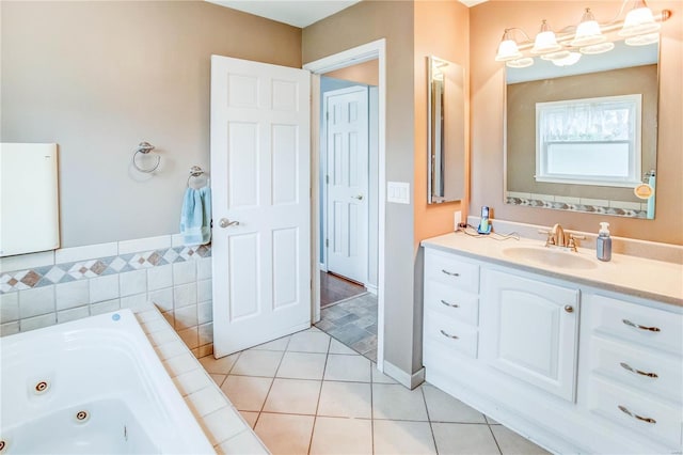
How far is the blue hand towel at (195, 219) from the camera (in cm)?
246.1
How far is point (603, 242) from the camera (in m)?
1.94
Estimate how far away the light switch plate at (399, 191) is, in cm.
232.2
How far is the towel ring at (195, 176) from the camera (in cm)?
252.6
